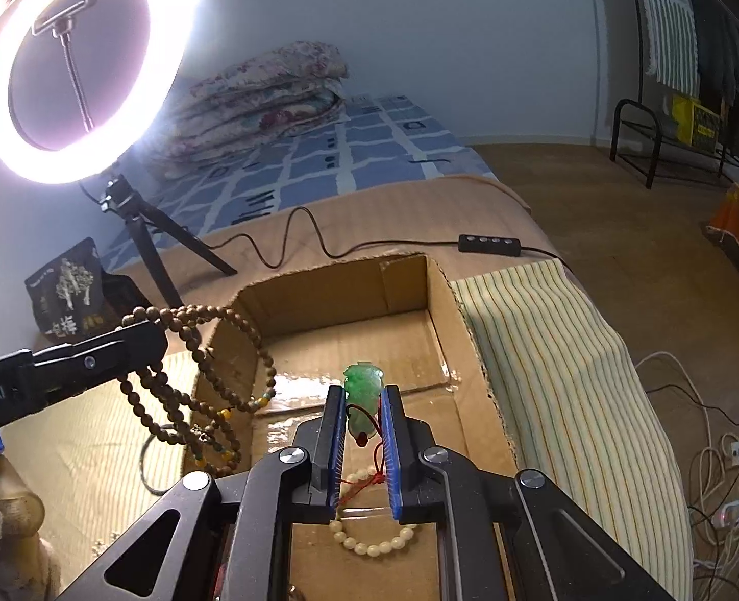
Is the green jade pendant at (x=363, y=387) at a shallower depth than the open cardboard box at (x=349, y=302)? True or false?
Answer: true
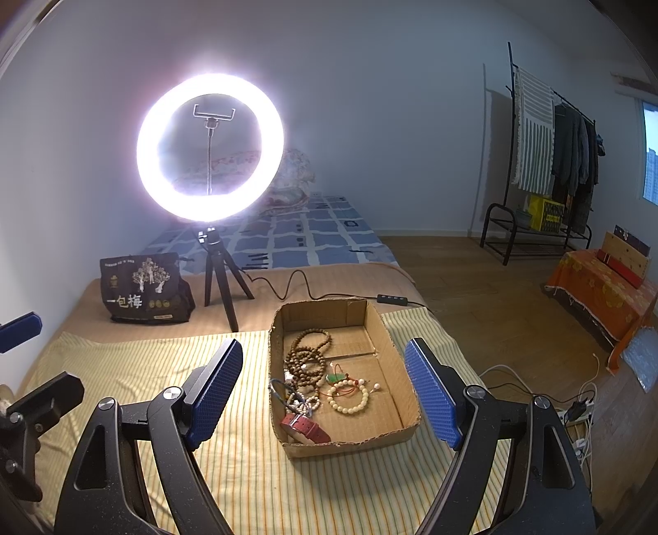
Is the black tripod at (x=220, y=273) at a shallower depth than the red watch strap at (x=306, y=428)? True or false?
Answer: false
